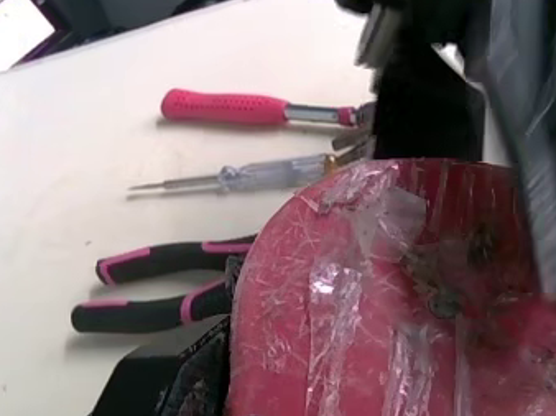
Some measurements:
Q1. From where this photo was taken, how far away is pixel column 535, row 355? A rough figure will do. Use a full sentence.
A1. The range from the camera to pixel column 535, row 355 is 8 cm.

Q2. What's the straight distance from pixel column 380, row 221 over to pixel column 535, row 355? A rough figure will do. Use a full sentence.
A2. The real-world distance between pixel column 380, row 221 and pixel column 535, row 355 is approximately 3 cm.

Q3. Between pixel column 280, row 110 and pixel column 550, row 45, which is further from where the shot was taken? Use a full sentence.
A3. From the camera's viewpoint, the farther of pixel column 550, row 45 and pixel column 280, row 110 is pixel column 280, row 110.

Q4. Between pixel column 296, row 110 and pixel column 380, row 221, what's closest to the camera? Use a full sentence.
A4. Comparing pixel column 296, row 110 with pixel column 380, row 221, the nearer to the camera is pixel column 380, row 221.

